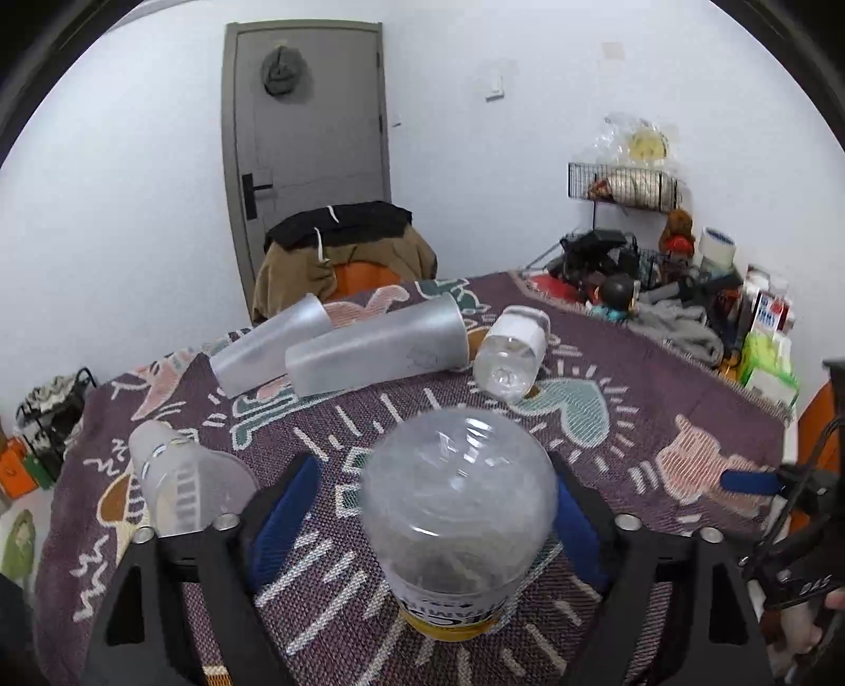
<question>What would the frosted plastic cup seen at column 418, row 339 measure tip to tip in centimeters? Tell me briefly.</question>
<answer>It measures roughly 18.2 centimeters.</answer>
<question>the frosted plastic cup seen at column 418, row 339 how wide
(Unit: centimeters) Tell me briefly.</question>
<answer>I'd estimate 6.6 centimeters.</answer>
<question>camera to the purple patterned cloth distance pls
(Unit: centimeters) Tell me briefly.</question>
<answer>The camera is 25.8 centimeters from the purple patterned cloth.</answer>
